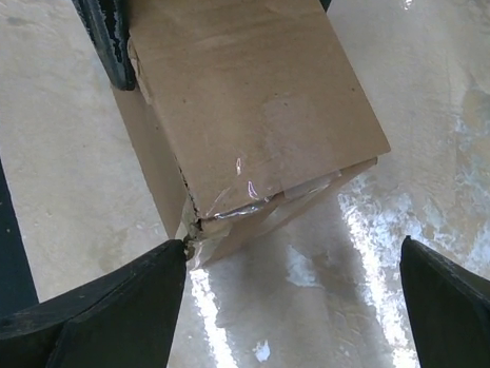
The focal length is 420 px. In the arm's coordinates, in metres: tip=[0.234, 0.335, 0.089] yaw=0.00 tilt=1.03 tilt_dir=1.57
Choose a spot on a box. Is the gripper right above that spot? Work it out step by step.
Box: pixel (251, 121)
Going straight down, the gripper lands at: (292, 254)
Gap right in the image ≈ -0.011 m
Gap up in the image ≈ 0.033 m
Image right, in the arm's axes = (cos(yaw), sin(yaw)) = (cos(0.00), sin(0.00)) = (1.000, 0.000)
Image up, in the arm's axes = (-sin(yaw), cos(yaw)) = (0.000, 1.000)
Move = gap right · image right + gap up · image up = -0.011 · (1.000, 0.000) + 0.033 · (0.000, 1.000) = (-0.011, 0.033) m
Target = tip + move = (0.234, 0.335) + (-0.011, 0.033) = (0.223, 0.368) m
Length of the move = √((-0.011)² + 0.033²) = 0.035 m
Lined up (within 0.02 m)? 0.035 ≥ 0.02, so no
